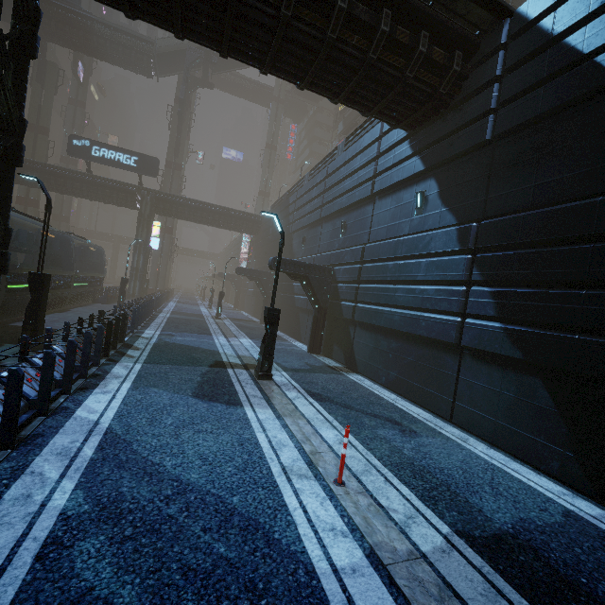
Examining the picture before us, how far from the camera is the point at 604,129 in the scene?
637 centimetres

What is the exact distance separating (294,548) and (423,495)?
2.62m

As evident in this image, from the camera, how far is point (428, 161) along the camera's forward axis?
1095 cm

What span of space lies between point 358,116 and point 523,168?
37.1 meters

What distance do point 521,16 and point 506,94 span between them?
2078 mm

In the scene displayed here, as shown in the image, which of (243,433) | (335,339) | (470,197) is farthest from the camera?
(335,339)

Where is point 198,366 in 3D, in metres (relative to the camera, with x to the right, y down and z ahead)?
(-3.74, 2.30, 10.92)

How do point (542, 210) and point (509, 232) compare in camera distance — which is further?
point (509, 232)

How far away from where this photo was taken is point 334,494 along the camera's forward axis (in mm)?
4789

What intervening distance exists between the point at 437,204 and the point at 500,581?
9962 mm

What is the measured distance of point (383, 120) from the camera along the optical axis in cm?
1188

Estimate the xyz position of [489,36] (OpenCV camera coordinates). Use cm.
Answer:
(568, -809, 920)

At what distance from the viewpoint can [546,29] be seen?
7.58 meters

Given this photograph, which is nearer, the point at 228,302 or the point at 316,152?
the point at 228,302

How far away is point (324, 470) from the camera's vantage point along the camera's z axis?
538 cm

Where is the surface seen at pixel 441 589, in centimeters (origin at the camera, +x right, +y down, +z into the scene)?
(155, 319, 336)

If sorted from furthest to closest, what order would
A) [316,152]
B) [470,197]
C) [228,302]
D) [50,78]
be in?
[316,152] → [228,302] → [50,78] → [470,197]

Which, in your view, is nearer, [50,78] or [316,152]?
[50,78]

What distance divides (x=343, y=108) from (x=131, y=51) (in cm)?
2700

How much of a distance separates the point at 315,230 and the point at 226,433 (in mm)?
16841

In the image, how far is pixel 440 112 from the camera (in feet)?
35.3

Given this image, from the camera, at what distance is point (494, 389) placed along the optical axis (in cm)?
779

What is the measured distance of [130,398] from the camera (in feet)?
23.8
